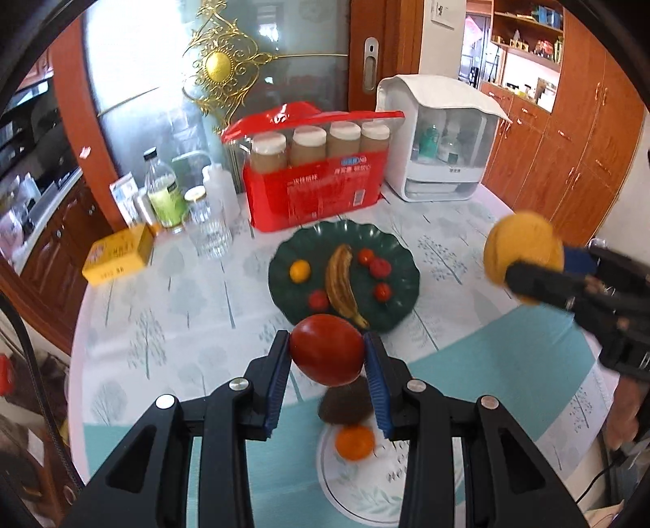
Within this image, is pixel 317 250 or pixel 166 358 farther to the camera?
pixel 317 250

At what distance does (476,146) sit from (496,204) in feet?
0.71

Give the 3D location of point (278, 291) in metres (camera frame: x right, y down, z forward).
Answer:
(-0.067, 0.024, 0.370)

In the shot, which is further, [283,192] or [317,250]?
[317,250]

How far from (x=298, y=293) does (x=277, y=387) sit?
0.30m

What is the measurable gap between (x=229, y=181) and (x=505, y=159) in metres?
2.06

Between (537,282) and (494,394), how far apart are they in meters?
0.30

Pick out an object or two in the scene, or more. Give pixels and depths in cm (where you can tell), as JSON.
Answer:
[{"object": "green plate", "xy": [402, 284], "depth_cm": 38.8}, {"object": "white cabinet", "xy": [441, 137], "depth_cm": 43.8}, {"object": "red tomato", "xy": [326, 349], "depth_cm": 10.4}, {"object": "yellow box", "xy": [118, 253], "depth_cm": 39.4}, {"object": "drinking glass", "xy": [209, 233]}, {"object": "yellow grapefruit", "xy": [524, 251], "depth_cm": 9.6}]

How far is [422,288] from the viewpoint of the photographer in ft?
1.31

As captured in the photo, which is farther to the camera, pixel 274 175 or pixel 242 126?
pixel 274 175

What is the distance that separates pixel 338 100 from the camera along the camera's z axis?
20.08 inches

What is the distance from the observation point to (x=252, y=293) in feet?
1.29

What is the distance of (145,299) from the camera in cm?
38.0

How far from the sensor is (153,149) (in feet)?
1.20

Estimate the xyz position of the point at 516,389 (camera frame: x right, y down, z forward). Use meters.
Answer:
(0.305, 0.181, 0.274)

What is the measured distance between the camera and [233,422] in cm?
6.1

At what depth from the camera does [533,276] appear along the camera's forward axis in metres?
0.09

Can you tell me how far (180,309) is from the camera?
0.37m
